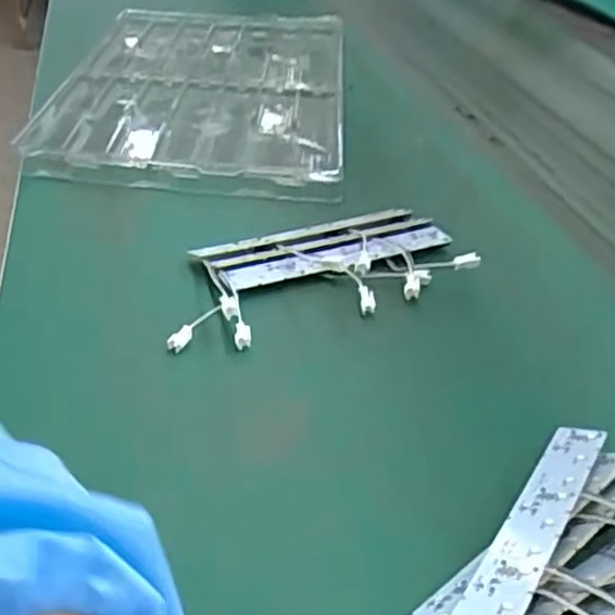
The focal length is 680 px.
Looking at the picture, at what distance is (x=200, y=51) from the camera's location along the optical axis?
99.6cm

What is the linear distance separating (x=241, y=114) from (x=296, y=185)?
174 millimetres

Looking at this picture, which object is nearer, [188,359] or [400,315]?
[188,359]

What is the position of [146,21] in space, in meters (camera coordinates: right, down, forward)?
(-0.237, -0.396, 1.010)

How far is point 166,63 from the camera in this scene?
35.23 inches

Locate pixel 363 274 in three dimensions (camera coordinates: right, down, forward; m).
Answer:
(0.036, -0.021, 0.530)

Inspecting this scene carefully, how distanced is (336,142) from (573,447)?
437 mm

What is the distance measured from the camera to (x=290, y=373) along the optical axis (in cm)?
46.6

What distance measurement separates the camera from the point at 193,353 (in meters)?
0.45

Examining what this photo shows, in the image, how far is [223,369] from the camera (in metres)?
0.45

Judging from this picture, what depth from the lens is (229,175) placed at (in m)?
0.65

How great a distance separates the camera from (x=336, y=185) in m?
0.65

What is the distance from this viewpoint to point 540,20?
1.30 meters

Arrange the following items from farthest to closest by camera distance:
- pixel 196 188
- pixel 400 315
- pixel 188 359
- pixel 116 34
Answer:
pixel 116 34 > pixel 196 188 > pixel 400 315 > pixel 188 359

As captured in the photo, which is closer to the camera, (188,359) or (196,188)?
(188,359)

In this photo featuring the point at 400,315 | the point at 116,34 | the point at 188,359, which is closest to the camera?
the point at 188,359

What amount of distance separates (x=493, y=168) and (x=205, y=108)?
0.31 meters

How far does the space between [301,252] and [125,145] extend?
25.6 cm

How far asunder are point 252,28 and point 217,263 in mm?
607

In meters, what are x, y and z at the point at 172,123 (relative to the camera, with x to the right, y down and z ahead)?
(-0.150, -0.192, 0.752)

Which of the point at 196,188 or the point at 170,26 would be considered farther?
the point at 170,26

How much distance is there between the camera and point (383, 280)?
21.22 inches

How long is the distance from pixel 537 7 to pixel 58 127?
93.2 centimetres
